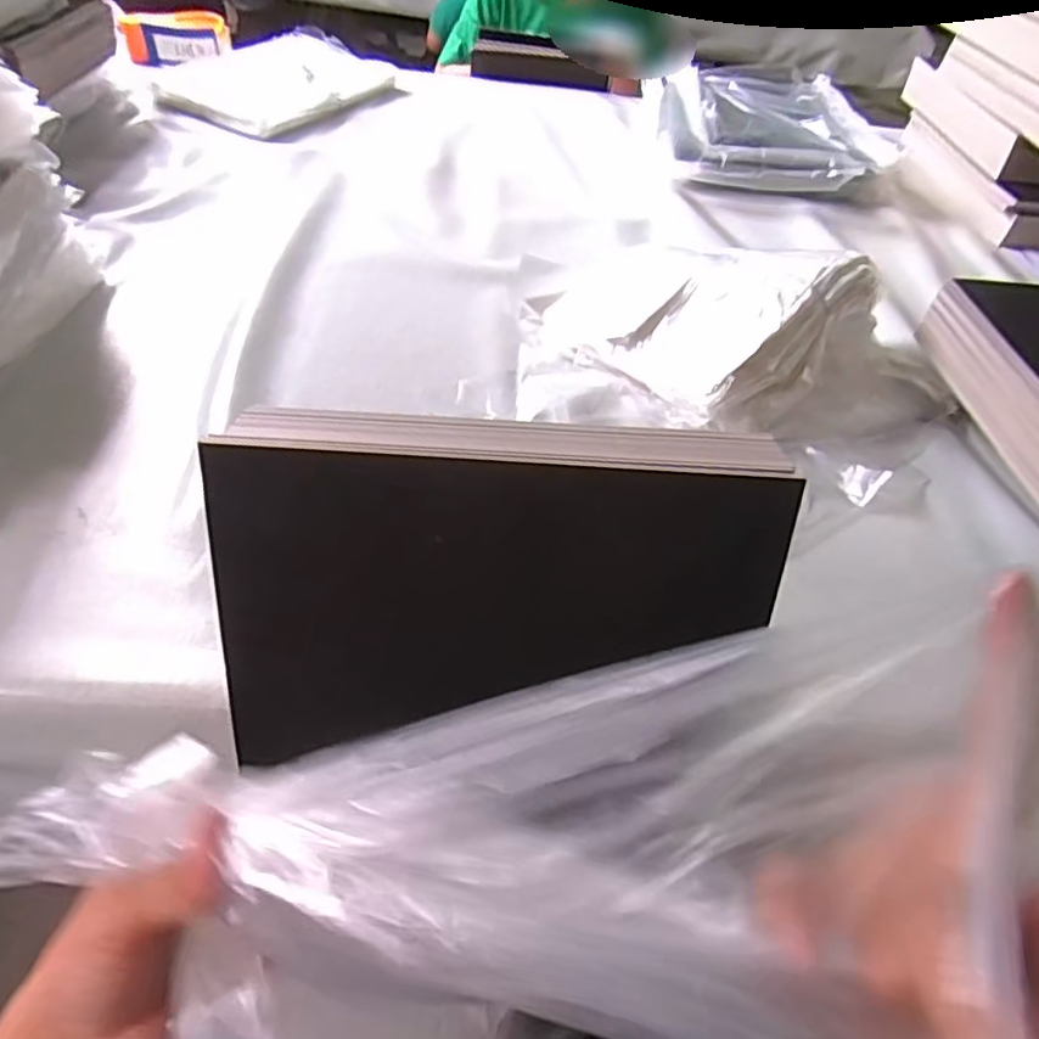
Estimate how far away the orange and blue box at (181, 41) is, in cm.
110.7
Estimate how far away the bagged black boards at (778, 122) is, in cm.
108.5
